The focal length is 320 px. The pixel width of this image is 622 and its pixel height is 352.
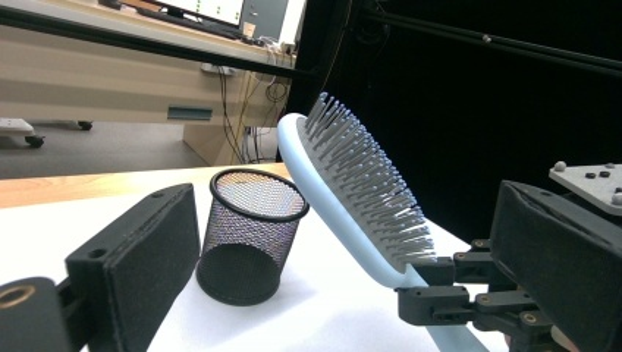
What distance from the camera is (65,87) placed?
114.8 centimetres

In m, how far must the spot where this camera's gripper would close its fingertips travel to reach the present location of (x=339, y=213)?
0.051

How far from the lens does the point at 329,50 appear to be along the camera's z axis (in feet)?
4.740

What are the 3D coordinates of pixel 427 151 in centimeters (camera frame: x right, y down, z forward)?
(48.9, -10.2, 134.4)

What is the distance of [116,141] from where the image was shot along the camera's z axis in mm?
1850

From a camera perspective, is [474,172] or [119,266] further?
[474,172]

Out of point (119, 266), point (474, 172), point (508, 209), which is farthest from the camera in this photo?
point (474, 172)

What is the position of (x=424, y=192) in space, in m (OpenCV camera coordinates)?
(0.483, 0.072, 1.362)

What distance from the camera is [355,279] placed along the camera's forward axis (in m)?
0.368

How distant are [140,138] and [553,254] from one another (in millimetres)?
2219

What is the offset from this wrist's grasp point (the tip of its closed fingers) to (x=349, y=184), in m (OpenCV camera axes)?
(0.010, -0.003, 0.054)

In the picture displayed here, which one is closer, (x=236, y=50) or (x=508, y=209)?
(x=508, y=209)

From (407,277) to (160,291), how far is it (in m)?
0.153

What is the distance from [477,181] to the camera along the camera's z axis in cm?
119.1

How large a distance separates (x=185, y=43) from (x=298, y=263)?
1280 millimetres

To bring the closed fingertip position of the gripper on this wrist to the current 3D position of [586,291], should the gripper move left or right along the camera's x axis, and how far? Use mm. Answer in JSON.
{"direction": "right", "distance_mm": 46}

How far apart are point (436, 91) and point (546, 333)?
4.152 ft

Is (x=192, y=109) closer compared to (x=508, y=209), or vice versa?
(x=508, y=209)

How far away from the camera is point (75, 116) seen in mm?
1223

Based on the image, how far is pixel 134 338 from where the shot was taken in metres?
0.063

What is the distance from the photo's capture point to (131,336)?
2.44 inches

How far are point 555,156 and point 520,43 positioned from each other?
380 mm

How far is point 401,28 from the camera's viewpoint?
1.390 m

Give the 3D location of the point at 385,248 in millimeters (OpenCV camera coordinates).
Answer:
(40, 40, 175)

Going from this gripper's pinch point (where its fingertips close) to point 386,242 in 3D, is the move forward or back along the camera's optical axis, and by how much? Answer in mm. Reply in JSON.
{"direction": "forward", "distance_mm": 61}

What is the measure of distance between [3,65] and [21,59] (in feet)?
0.164

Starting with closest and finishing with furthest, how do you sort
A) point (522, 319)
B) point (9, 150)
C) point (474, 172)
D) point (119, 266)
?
point (119, 266) → point (522, 319) → point (474, 172) → point (9, 150)
